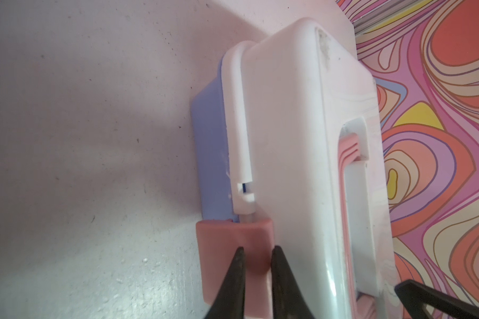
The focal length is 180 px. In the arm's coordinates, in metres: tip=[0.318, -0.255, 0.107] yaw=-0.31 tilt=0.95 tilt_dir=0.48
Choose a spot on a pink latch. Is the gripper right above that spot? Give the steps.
Pink latch: pixel (220, 237)
Where the gripper would land: (256, 260)
Error right in the image: about -0.009 m
Error up in the image: about 0.008 m
Image right, in the arm's axes = (cos(yaw), sin(yaw)) = (cos(-0.31), sin(-0.31)) = (0.952, -0.305)
Image up, in the arm's axes = (-sin(yaw), cos(yaw)) = (0.305, 0.952)
Move = error right * image right + error up * image up = -0.009 * (0.952, -0.305) + 0.008 * (0.305, 0.952) = (-0.006, 0.010) m
Target = tip + move = (0.318, -0.255) + (-0.006, 0.010) = (0.312, -0.245) m
Length of the move = sqrt((-0.006)^2 + 0.010^2) = 0.012 m
Lined up (within 0.02 m)? 0.012 < 0.02, so yes
